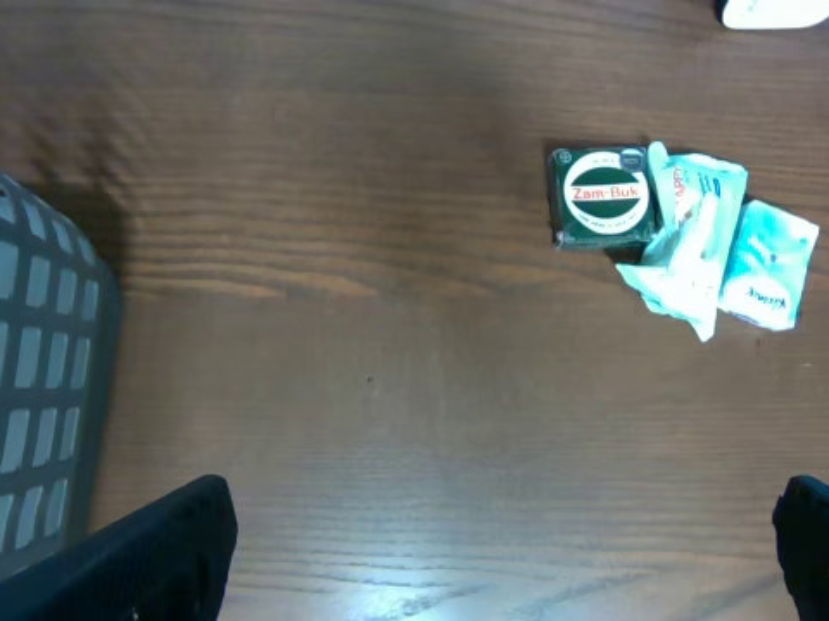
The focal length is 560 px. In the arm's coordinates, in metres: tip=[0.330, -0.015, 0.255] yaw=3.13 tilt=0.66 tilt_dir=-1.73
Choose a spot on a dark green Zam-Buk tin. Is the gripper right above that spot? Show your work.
Dark green Zam-Buk tin: at (605, 207)
Going straight down, the gripper lands at: (450, 445)
Error right in the image ≈ 0.094 m
Error up in the image ≈ 0.151 m
Image right, in the arm's axes = (cos(yaw), sin(yaw)) = (cos(3.13), sin(3.13)) = (-1.000, 0.012)
Image up, in the arm's axes = (-sin(yaw), cos(yaw)) = (-0.012, -1.000)
Move = error right × image right + error up × image up = 0.094 × (-1.000, 0.012) + 0.151 × (-0.012, -1.000) = (-0.096, -0.150) m
Target = tip + move = (0.330, -0.015) + (-0.096, -0.150) = (0.234, -0.165) m
Distance to move = √((-0.096)² + (-0.150)²) = 0.178 m
Lined up (within 0.02 m)? 0.178 ≥ 0.02, so no
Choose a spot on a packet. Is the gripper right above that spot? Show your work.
Packet: at (778, 235)
Going straight down, the gripper lands at: (450, 445)
Error right in the image ≈ 0.208 m
Error up in the image ≈ 0.135 m
Image right, in the arm's axes = (cos(yaw), sin(yaw)) = (cos(3.13), sin(3.13)) = (-1.000, 0.012)
Image up, in the arm's axes = (-sin(yaw), cos(yaw)) = (-0.012, -1.000)
Move = error right × image right + error up × image up = 0.208 × (-1.000, 0.012) + 0.135 × (-0.012, -1.000) = (-0.210, -0.133) m
Target = tip + move = (0.330, -0.015) + (-0.210, -0.133) = (0.120, -0.148) m
Distance to move = √((-0.210)² + (-0.133)²) = 0.249 m
Lined up (within 0.02 m)? 0.249 ≥ 0.02, so no
